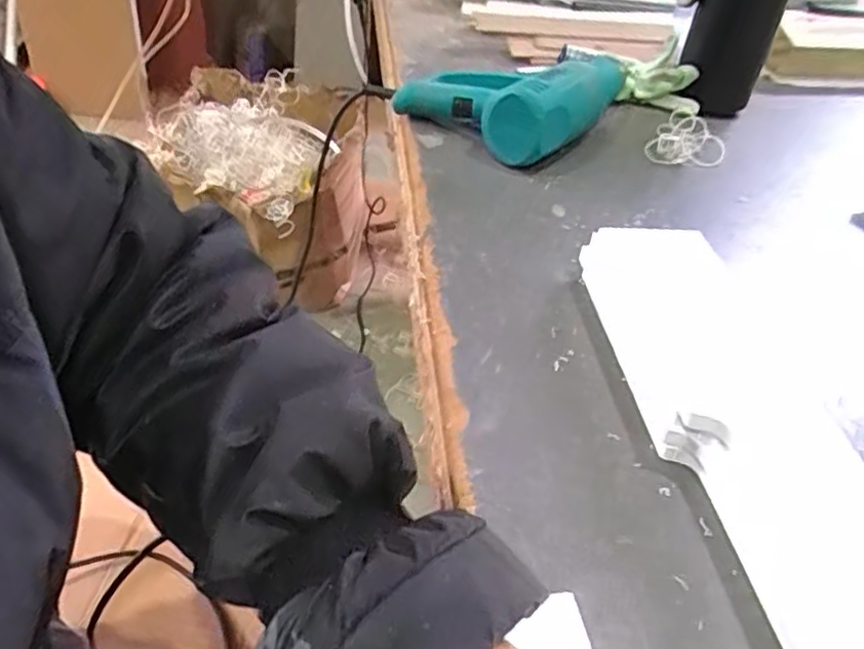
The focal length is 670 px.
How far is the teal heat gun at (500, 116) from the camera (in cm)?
78.7
